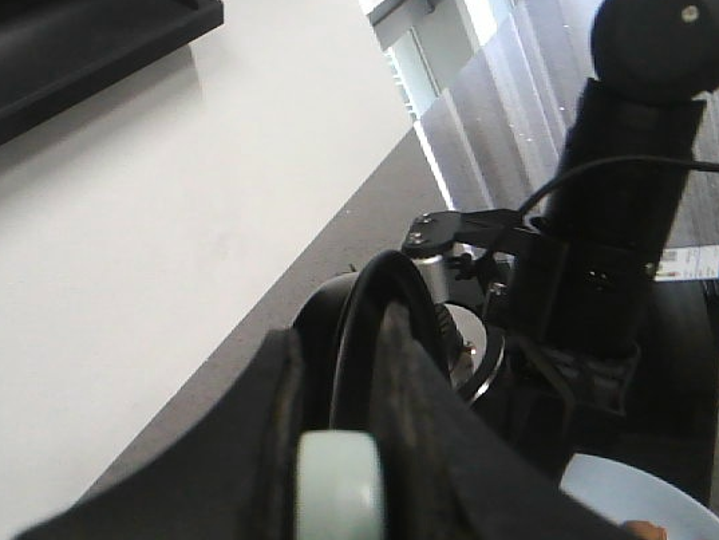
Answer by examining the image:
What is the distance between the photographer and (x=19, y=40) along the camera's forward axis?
1.793 feet

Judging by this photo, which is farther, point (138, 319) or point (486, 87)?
point (486, 87)

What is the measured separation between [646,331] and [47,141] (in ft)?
1.778

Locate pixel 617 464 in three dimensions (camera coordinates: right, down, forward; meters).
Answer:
(0.151, 0.113, 0.396)

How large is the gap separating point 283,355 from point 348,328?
0.044 m

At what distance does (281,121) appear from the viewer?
87.9 cm

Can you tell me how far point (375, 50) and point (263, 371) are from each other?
1.052 meters

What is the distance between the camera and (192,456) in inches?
3.01

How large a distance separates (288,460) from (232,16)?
0.821 m

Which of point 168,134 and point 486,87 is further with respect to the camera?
point 486,87

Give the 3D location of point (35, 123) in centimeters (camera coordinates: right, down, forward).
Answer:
(-26.9, -12.1, 53.9)

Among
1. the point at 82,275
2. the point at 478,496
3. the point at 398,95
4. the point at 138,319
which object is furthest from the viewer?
the point at 398,95

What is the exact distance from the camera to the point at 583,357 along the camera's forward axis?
0.306 m

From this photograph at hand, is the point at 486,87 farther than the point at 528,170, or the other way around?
the point at 486,87

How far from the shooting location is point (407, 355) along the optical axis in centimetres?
11.2

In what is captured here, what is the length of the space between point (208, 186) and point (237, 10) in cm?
24.3

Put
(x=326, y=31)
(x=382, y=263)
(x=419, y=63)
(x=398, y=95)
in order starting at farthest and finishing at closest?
(x=419, y=63), (x=398, y=95), (x=326, y=31), (x=382, y=263)

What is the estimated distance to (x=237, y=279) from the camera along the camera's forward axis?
2.615 ft

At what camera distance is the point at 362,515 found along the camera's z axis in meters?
0.088

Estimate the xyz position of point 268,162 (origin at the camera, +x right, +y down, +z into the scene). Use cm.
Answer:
(-11.9, -14.0, 85.2)

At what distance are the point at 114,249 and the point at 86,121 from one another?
130 millimetres

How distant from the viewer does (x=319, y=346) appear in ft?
0.481

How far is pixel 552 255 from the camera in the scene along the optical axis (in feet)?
1.000
